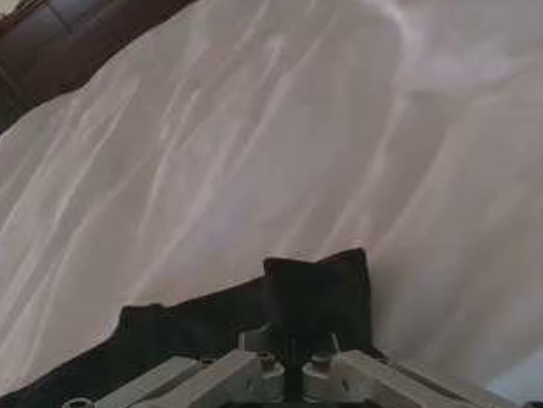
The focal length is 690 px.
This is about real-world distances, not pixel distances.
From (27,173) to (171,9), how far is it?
6.284ft

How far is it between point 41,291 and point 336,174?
29.5 centimetres

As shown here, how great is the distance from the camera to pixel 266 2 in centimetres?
104.3

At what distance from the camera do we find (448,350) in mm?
283

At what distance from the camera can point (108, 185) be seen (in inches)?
28.73

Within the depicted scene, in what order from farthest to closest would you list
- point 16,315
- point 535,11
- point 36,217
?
point 36,217
point 16,315
point 535,11

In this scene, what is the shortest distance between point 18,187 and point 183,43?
0.364 meters

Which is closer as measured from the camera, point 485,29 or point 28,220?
point 485,29

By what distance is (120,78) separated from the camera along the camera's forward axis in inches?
49.15

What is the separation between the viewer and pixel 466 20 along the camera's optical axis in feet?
1.654

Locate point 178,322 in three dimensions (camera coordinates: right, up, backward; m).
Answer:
(-0.055, -0.070, -0.405)

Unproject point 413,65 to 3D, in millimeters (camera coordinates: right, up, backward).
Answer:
(106, 103, -513)

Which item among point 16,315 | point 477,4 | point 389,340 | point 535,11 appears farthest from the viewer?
point 16,315

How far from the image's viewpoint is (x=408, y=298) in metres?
0.321

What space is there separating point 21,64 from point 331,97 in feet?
8.737

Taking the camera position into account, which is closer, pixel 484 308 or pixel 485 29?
pixel 484 308

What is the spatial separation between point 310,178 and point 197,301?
0.122 metres

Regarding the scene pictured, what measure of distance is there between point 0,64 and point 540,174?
2948 millimetres

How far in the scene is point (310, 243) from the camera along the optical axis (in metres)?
0.410

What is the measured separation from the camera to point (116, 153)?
0.809 metres

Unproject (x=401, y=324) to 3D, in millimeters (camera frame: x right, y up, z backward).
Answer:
(58, -54, -312)

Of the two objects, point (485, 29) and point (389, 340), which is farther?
point (485, 29)

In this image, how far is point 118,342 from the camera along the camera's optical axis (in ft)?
1.386
